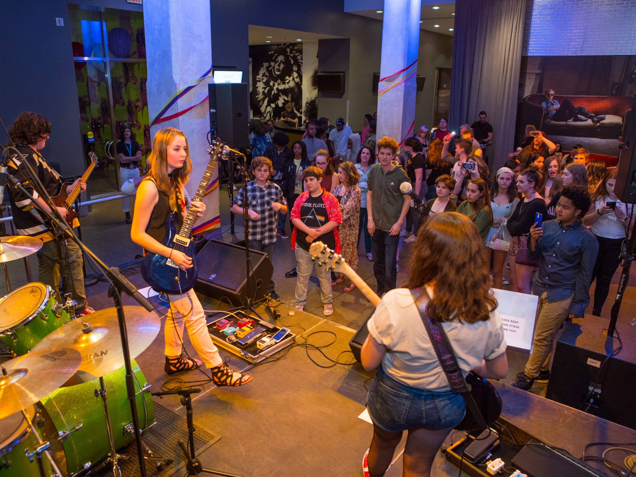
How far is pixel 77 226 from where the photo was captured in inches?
182

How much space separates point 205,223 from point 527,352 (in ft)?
14.5

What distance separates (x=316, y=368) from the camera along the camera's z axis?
3.63 m

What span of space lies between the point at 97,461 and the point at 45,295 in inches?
40.4

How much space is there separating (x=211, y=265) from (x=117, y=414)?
2425 millimetres

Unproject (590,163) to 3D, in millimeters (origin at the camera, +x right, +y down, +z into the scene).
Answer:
(3054, -846, 5311)

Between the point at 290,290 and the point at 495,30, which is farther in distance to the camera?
the point at 495,30

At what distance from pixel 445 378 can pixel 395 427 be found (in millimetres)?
319

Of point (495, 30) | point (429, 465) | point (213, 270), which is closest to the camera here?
point (429, 465)

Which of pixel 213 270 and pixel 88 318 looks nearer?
pixel 88 318

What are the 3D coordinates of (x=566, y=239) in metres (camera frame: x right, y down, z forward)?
(1.77, 0.01, 3.38)

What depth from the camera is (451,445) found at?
2696mm

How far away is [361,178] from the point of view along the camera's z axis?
5.88 meters

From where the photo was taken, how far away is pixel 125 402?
8.29 feet

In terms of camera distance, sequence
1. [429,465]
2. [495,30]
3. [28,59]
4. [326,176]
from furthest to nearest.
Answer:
[495,30]
[28,59]
[326,176]
[429,465]

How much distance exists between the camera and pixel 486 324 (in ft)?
5.87

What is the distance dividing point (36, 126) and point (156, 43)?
257 cm

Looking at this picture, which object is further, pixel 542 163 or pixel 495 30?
pixel 495 30

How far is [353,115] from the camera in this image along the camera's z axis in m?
13.8

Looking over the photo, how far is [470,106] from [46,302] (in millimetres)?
10306

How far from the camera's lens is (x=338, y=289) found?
5.22 m

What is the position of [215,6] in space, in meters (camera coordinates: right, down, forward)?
(-2.10, -4.76, 9.45)

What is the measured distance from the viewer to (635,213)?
5.09 m
